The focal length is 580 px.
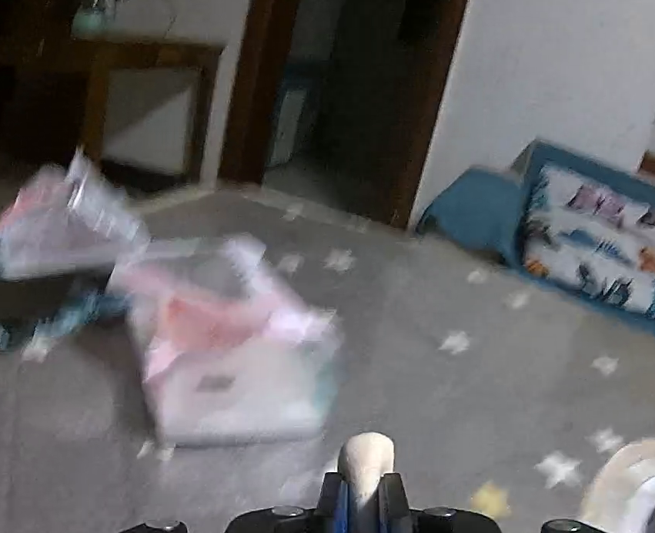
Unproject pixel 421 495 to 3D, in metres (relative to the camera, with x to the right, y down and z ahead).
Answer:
(0.046, 0.111, 0.262)

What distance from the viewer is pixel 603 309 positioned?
1533 millimetres

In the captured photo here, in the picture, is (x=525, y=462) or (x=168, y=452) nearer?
(x=168, y=452)

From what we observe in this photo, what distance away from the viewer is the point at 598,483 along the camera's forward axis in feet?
0.963

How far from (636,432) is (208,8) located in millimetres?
2438

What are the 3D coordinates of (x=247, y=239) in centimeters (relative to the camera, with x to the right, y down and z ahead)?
(-7.4, -2.5, 52.8)

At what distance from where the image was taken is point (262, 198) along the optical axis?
65.8cm

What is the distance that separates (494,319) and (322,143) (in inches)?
141.15

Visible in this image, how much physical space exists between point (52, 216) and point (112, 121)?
2546 millimetres

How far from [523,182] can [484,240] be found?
0.728m

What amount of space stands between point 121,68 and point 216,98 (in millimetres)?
636

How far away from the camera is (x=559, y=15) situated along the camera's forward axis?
6.058ft

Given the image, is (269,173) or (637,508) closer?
(637,508)

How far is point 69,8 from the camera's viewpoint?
256.7 centimetres

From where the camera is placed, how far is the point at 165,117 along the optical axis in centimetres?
249.8

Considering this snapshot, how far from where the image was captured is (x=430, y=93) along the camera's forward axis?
2.101 meters

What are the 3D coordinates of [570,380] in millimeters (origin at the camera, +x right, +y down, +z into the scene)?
(186, 84, 404)

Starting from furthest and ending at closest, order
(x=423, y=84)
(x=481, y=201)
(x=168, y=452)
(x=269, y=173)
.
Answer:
(x=269, y=173) → (x=423, y=84) → (x=481, y=201) → (x=168, y=452)

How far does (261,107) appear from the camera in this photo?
251.4 centimetres

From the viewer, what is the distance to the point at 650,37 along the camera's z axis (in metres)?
1.752

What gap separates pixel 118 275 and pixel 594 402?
0.334 meters

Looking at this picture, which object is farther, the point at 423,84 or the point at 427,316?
the point at 423,84

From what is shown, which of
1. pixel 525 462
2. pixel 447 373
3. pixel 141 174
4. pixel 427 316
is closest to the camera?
pixel 525 462
